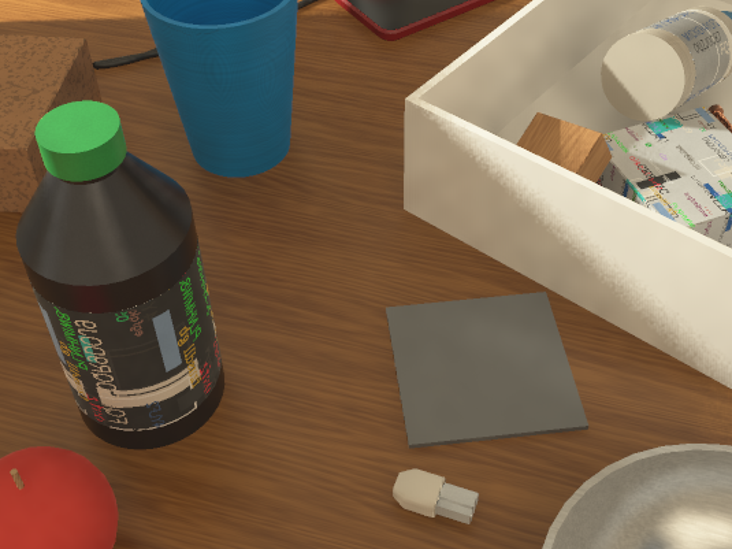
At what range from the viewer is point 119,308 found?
1.253 ft

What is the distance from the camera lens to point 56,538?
369mm

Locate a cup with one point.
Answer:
(230,60)

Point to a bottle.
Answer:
(121,282)

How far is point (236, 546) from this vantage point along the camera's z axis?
1.368 ft

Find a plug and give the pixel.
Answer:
(434, 496)

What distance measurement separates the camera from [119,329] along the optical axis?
39.0cm

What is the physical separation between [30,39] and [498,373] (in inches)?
13.36

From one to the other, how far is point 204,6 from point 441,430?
0.275 meters

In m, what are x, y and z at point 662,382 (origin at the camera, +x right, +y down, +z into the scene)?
(0.138, 0.050, 0.470)

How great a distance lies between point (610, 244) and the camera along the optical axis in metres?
0.463

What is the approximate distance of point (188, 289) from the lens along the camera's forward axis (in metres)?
0.402

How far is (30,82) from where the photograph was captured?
56.0 centimetres

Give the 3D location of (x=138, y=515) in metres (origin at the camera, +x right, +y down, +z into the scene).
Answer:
(-0.096, 0.102, 0.428)

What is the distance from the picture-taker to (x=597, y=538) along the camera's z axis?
1.297 ft
